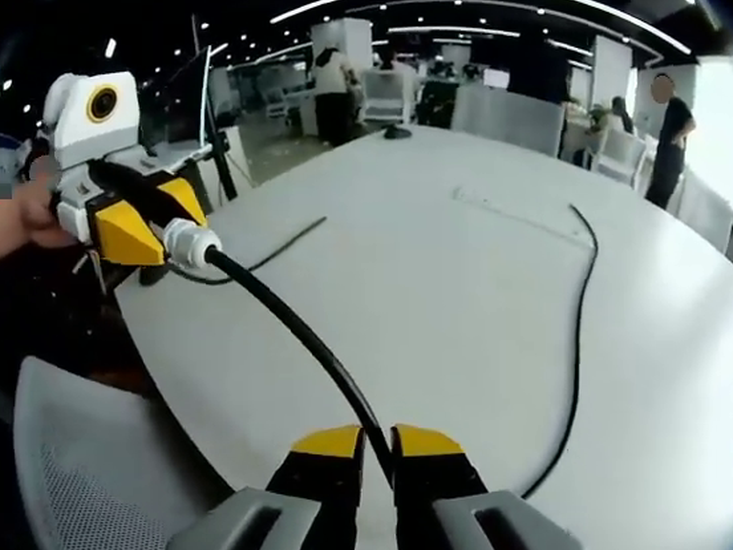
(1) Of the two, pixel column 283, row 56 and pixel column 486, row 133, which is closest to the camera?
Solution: pixel column 486, row 133
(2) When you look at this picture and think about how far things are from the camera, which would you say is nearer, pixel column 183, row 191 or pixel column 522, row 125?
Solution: pixel column 183, row 191
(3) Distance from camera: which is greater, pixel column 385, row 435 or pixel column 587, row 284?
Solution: pixel column 587, row 284
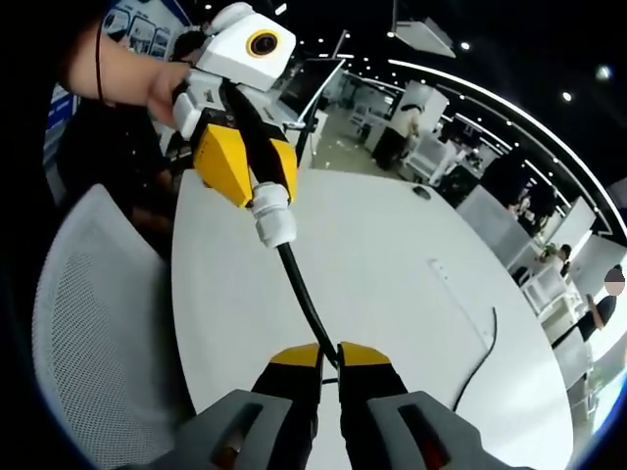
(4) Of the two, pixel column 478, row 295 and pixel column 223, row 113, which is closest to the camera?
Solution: pixel column 223, row 113
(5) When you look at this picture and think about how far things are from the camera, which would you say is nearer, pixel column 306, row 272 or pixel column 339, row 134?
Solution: pixel column 306, row 272
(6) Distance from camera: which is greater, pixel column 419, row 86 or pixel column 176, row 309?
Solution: pixel column 419, row 86
